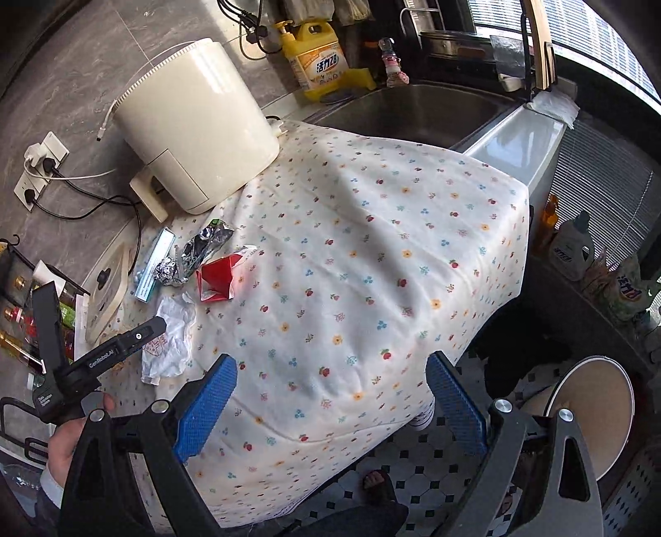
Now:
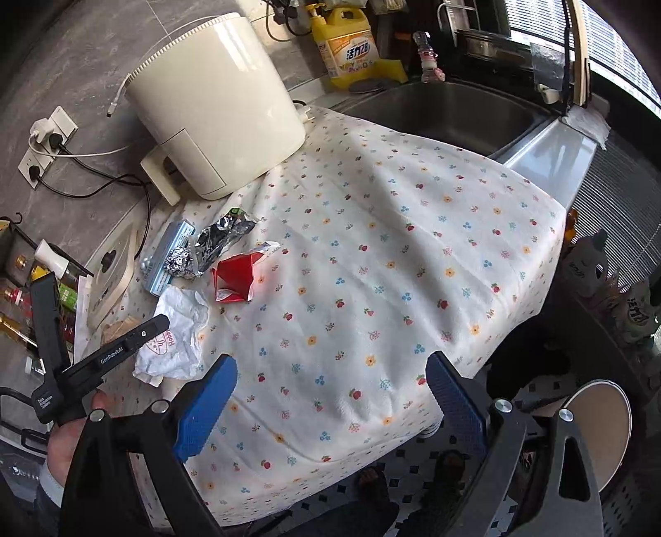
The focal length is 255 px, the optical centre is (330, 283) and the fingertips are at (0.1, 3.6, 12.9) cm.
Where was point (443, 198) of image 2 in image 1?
[402, 189]
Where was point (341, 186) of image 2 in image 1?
[310, 190]
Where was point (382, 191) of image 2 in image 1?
[345, 190]
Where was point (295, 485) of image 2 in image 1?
[282, 473]
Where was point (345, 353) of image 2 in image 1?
[314, 336]
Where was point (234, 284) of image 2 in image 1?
[217, 285]
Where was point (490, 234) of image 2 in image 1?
[447, 216]
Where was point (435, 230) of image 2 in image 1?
[394, 219]
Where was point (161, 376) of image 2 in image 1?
[158, 376]
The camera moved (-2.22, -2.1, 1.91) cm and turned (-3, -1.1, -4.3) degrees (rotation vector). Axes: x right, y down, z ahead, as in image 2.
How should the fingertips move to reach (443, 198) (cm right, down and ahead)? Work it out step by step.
In image 1: (402, 189)
Lens distortion: too large to triangulate
Depth by eye ≈ 21.3 cm
Right of the camera ≈ 10.7 cm
Down from the camera ≈ -8.0 cm
From the fingertips = (right, down, depth) − fingertips = (10.7, -8.0, 21.3) − (0.1, 3.6, 12.9) = (10.6, -11.6, 8.4) cm
Between the fingers? no
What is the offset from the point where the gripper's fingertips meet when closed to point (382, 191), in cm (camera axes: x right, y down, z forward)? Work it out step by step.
In image 1: (345, 190)
Lens distortion: too large to triangulate
Depth by eye ≈ 23.5 cm
Right of the camera ≈ 5.2 cm
Down from the camera ≈ -9.0 cm
From the fingertips = (right, down, depth) − fingertips = (5.2, -9.0, 23.5) − (0.1, 3.6, 12.9) = (5.1, -12.6, 10.6) cm
Between the fingers? no
